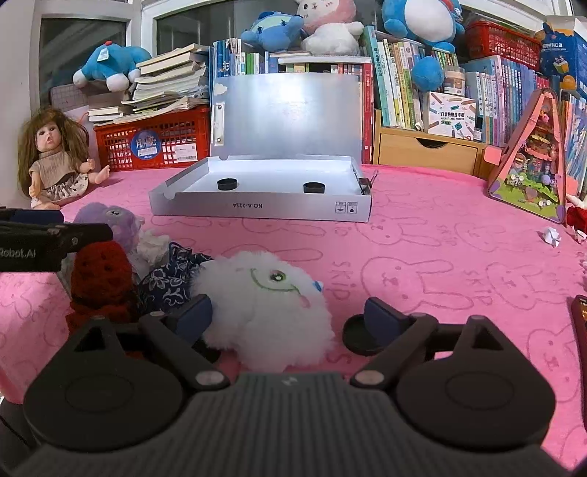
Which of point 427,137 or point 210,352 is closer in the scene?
point 210,352

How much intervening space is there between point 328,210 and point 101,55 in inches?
26.43

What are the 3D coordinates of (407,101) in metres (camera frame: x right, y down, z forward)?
(0.272, -0.308, 0.543)

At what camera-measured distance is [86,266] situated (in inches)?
5.29

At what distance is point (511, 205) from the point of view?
401 millimetres

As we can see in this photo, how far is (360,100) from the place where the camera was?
519 millimetres

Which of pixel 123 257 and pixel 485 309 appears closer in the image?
pixel 123 257

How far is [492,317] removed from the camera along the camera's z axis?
179mm

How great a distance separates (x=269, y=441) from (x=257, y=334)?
105mm

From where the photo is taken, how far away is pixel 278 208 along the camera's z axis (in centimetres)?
33.3

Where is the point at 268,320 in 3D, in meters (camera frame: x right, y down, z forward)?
(-0.013, 0.047, 0.143)

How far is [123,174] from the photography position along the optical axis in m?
0.606

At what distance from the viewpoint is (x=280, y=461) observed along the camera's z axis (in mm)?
33

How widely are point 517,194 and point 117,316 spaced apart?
0.607 m

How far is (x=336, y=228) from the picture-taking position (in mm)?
321

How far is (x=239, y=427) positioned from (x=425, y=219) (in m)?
0.364

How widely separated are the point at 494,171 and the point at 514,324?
41.2 centimetres

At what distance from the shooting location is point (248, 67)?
1.730ft

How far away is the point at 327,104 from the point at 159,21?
0.727 meters

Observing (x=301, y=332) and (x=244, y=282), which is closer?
(x=301, y=332)

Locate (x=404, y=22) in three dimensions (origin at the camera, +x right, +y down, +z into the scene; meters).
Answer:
(0.262, -0.488, 0.447)

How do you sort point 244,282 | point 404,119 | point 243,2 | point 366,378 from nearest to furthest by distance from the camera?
1. point 366,378
2. point 244,282
3. point 404,119
4. point 243,2

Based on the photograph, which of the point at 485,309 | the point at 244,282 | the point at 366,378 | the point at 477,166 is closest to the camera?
the point at 366,378
